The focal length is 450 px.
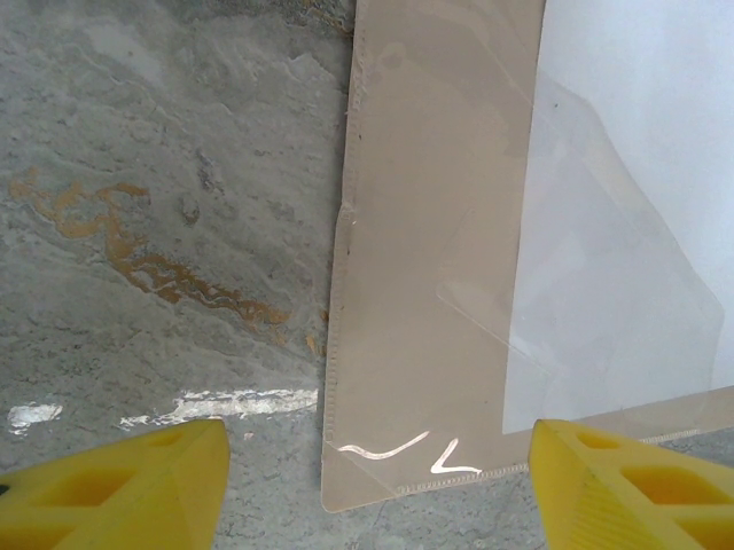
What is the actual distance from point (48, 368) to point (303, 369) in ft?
0.209

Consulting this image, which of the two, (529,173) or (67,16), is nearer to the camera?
(67,16)

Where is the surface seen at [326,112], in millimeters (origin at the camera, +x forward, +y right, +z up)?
(122, -13, 44)

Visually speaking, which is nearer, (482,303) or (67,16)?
(67,16)

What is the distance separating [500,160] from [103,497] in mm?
134

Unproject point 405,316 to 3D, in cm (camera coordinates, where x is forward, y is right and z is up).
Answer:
(14.3, 1.0, -1.3)

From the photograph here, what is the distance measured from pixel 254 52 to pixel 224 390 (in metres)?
0.090

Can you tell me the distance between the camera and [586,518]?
2.75 inches

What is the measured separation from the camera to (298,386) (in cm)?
13.4

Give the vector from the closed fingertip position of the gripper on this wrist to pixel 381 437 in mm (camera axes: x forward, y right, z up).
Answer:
(55, 2, -18)

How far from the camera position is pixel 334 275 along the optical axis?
13.0 centimetres

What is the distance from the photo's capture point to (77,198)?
104 mm

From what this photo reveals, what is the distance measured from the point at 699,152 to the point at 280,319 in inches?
7.05

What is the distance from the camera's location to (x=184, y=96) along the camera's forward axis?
108 millimetres

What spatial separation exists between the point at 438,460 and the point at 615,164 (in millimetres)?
126

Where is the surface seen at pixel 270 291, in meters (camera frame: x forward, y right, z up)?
(0.125, -0.029, -0.004)

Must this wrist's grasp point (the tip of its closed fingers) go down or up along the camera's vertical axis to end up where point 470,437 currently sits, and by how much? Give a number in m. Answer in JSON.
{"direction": "down", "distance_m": 0.024}

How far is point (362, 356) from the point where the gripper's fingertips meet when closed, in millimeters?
47

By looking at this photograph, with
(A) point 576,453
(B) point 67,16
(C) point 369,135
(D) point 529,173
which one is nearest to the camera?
(A) point 576,453

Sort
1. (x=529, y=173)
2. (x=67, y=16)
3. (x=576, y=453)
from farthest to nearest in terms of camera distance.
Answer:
(x=529, y=173) > (x=67, y=16) > (x=576, y=453)

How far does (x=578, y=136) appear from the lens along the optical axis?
156 millimetres

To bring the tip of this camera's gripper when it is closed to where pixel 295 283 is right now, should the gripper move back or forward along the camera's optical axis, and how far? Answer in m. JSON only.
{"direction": "forward", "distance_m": 0.035}

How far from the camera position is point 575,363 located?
0.177 meters

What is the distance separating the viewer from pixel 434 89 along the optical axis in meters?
0.132

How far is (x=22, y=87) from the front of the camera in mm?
96

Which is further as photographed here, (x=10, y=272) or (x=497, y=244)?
(x=497, y=244)
